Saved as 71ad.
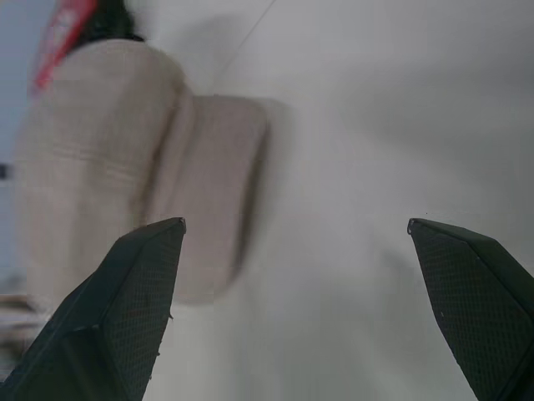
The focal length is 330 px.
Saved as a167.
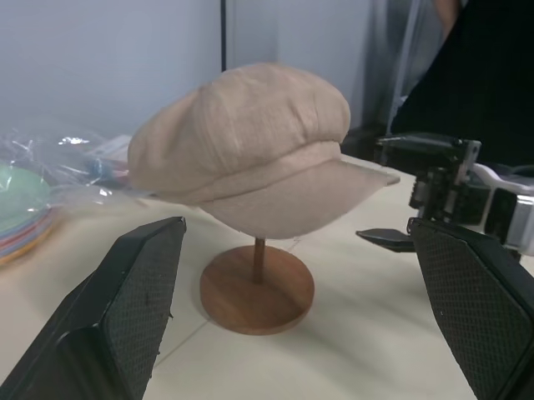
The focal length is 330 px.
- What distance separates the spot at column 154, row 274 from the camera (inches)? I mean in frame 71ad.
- 3.0 inches.
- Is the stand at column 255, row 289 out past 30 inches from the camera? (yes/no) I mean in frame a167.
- No.
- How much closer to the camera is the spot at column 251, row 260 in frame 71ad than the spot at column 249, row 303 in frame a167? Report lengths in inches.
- 5.5 inches.
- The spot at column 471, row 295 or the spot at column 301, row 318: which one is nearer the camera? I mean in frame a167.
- The spot at column 471, row 295.
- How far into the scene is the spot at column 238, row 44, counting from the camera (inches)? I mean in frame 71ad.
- 12.2 inches.
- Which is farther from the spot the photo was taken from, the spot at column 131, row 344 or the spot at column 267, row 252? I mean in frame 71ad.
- The spot at column 267, row 252.
